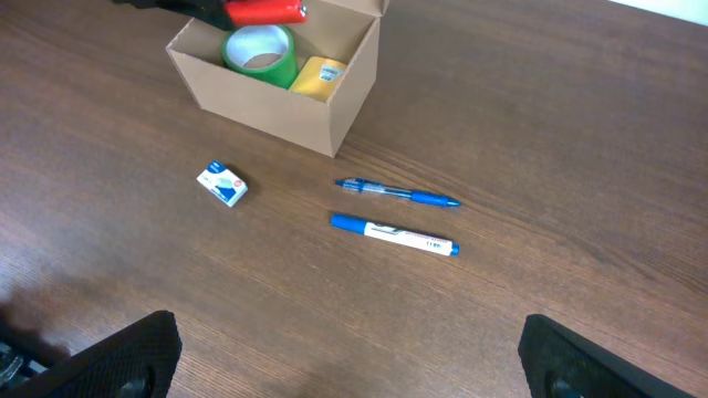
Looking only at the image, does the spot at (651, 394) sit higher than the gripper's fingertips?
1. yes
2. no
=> 2
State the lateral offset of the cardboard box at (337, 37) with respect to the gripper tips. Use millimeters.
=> Left: 19 millimeters
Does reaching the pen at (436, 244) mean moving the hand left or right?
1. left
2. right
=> 2
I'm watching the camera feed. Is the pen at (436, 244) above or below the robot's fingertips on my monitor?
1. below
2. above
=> 2
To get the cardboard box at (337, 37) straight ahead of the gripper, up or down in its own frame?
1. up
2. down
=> 1
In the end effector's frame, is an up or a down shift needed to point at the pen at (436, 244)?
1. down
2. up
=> 1
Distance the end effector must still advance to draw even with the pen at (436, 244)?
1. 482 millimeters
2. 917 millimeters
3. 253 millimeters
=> 3
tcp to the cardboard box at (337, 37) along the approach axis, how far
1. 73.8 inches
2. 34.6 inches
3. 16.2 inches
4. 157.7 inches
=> 3
